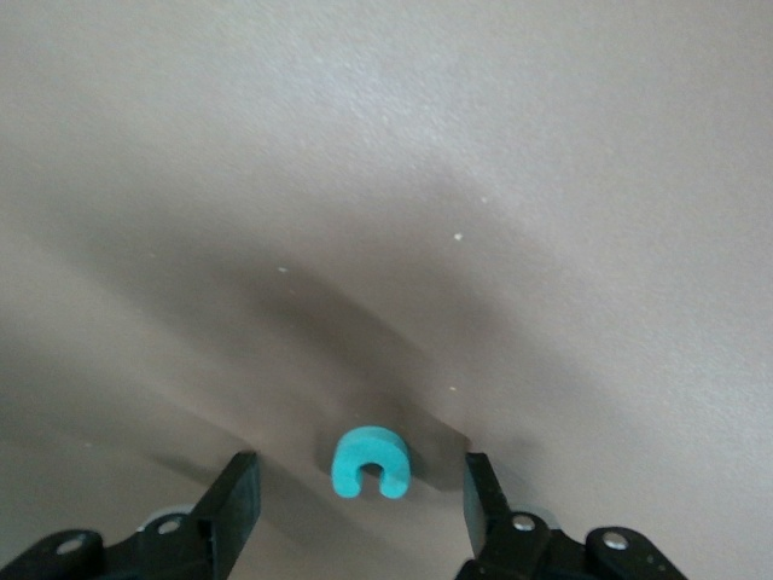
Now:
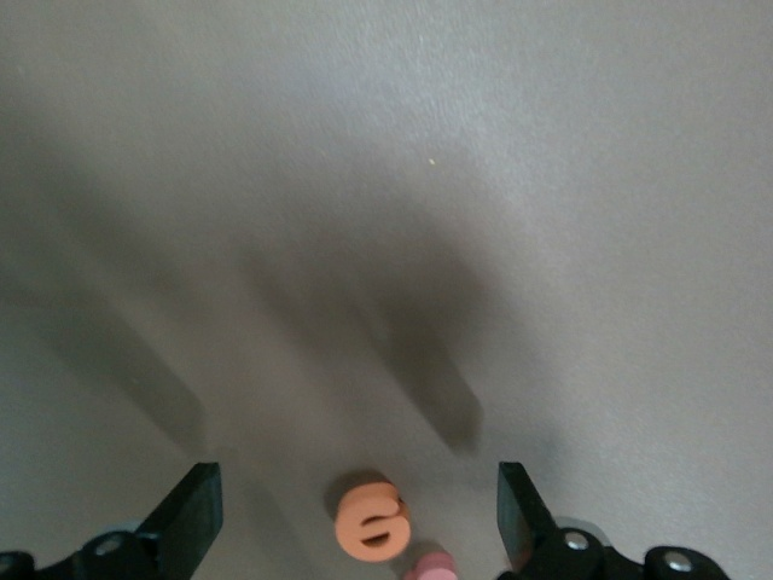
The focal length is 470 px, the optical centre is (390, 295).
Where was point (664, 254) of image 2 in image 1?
[688, 385]
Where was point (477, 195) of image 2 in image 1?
[503, 401]
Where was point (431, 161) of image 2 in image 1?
[453, 389]
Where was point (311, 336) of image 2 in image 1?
[401, 559]
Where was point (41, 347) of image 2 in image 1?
out of view
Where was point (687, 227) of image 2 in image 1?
[700, 357]
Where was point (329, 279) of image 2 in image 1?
[400, 510]
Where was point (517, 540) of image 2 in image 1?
on the gripper
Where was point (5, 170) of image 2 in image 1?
[101, 522]
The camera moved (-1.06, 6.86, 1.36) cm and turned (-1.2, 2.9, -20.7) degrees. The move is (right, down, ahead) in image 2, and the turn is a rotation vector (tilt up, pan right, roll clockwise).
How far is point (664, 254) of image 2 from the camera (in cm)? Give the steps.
Match in image 1: (688, 385)
Lens distortion: small
Corrected for the turn = (688, 385) rotated by (1.2, -2.9, 20.7) degrees = (608, 465)
Disparity in y = 465 - 254 = 211 px
Pixels from centre = 465 - 295 = 170 px
Depth = (focal length * move down - pixels from centre * move ahead) / disparity = (470 * 6.86 - 170 * 1.36) / 211 = (3224.2 - 231.2) / 211 = 2993 / 211 = 14.2 cm
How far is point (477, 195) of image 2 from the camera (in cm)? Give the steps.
Match in image 1: (503, 401)
Lens distortion: small
Corrected for the turn = (503, 401) rotated by (1.2, -2.9, 20.7) degrees = (436, 418)
Disparity in y = 418 - 195 = 223 px
Pixels from centre = 418 - 295 = 123 px
Depth = (focal length * move down - pixels from centre * move ahead) / disparity = (470 * 6.86 - 123 * 1.36) / 223 = (3224.2 - 167.28) / 223 = 3056.92 / 223 = 13.7 cm
